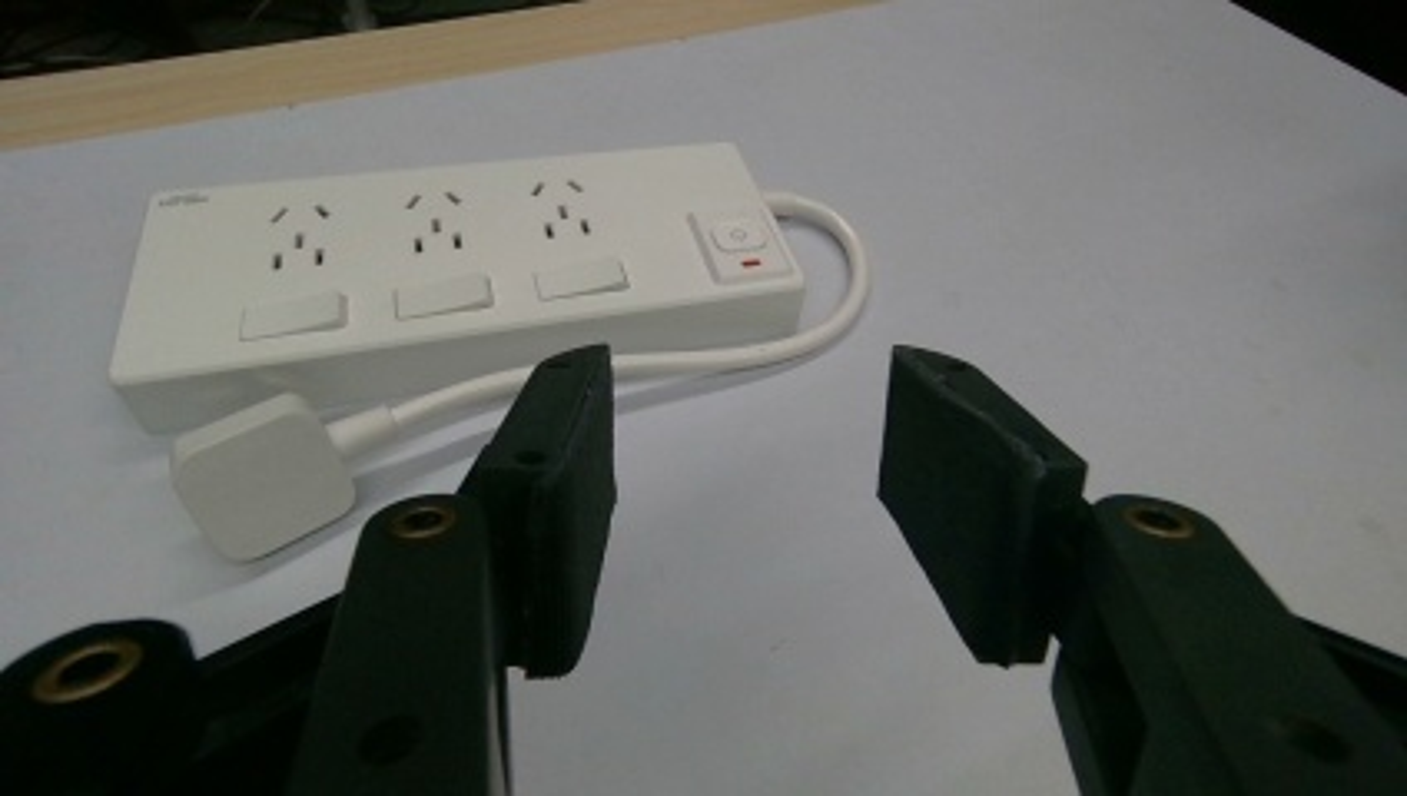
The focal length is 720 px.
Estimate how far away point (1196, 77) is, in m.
0.429
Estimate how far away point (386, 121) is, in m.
0.319
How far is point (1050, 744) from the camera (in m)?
0.188
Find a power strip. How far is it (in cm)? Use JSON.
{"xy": [360, 290], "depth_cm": 22.8}
